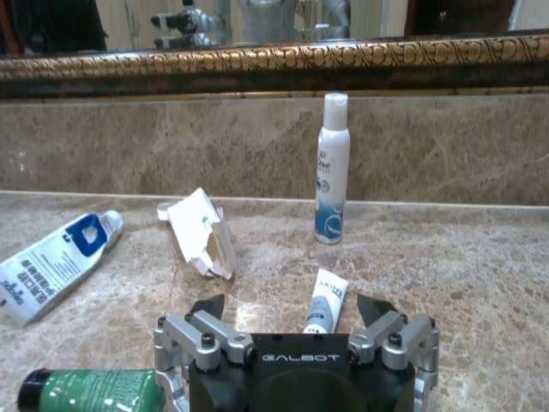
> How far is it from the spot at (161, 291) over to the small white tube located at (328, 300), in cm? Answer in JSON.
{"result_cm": 18.4}
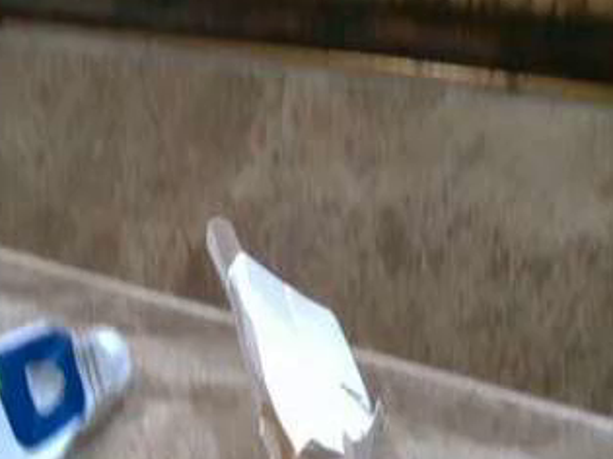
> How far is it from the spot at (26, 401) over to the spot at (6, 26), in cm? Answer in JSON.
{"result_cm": 27.1}
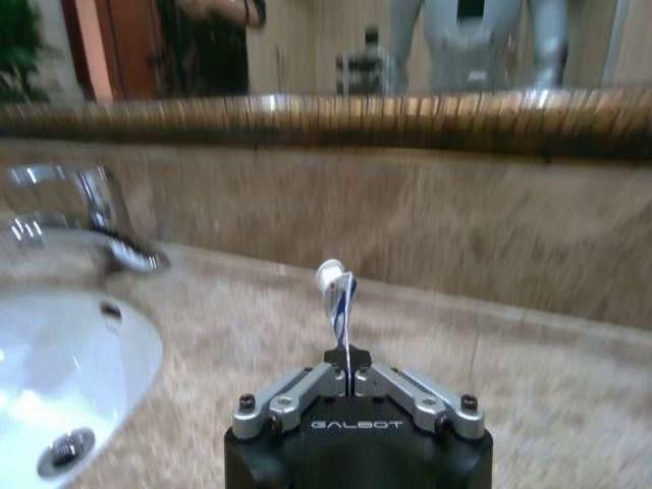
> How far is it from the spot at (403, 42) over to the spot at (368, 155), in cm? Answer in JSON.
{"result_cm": 92.2}
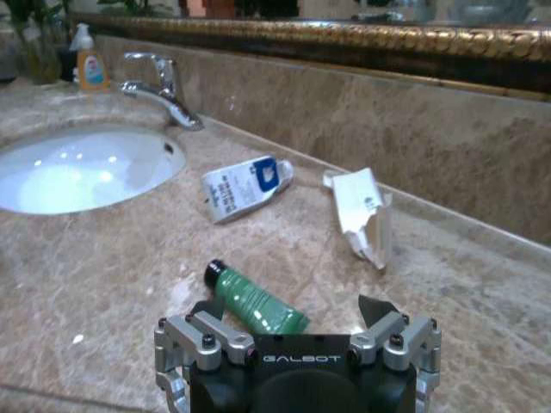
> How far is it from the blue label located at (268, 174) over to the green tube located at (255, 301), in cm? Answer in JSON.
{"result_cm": 19.5}
